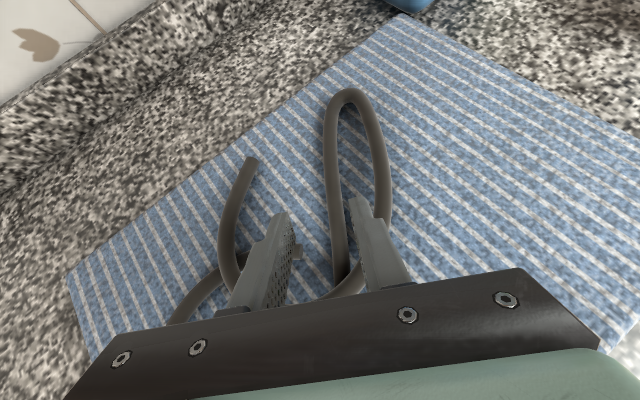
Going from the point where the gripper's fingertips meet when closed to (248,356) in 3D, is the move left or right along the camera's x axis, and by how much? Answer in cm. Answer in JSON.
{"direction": "left", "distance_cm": 1.7}

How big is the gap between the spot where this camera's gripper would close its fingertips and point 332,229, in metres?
0.053

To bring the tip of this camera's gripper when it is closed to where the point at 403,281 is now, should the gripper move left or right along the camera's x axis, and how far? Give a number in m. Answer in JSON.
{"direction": "right", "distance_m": 0.026}

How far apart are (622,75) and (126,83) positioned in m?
0.578

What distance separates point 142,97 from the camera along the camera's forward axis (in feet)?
1.166

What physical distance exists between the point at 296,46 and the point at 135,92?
9.40 inches

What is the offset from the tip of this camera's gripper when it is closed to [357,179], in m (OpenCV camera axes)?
(0.034, -0.031, 0.076)

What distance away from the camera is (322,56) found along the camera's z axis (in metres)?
0.324

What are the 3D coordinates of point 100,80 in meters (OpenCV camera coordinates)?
(-0.283, -0.154, 0.316)

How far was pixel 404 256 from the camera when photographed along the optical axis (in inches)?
7.81

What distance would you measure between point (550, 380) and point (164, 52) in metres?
0.456

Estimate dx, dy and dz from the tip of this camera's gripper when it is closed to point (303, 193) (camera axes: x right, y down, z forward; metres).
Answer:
(-0.016, -0.018, 0.080)

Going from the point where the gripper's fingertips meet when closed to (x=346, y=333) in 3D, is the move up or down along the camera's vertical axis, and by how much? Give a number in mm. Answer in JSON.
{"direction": "down", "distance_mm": 18}

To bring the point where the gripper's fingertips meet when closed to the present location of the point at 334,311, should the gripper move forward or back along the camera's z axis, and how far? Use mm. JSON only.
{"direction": "back", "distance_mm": 92}

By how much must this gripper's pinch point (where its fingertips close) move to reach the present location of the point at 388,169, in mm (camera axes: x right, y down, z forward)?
(56, -37, 50)

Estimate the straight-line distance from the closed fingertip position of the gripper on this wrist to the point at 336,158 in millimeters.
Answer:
92

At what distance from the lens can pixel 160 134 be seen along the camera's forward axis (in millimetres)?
324

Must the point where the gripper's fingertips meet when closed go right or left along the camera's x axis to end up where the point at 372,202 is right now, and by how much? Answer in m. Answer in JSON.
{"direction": "right", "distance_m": 0.046}

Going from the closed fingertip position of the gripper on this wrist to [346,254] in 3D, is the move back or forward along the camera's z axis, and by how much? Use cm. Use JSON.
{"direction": "forward", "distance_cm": 4.3}

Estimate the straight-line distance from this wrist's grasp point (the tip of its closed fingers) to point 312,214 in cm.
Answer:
7.2
